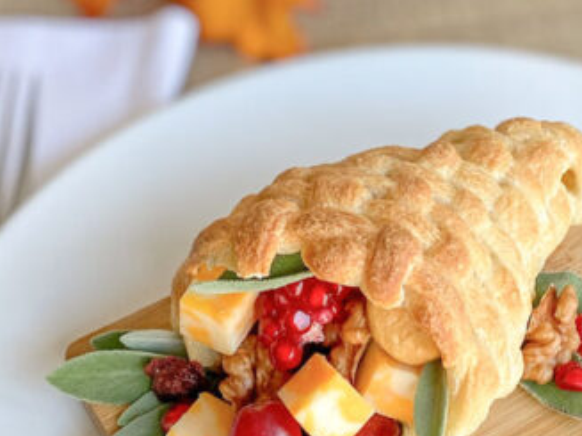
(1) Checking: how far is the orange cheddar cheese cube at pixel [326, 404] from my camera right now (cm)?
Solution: around 40.7 centimeters
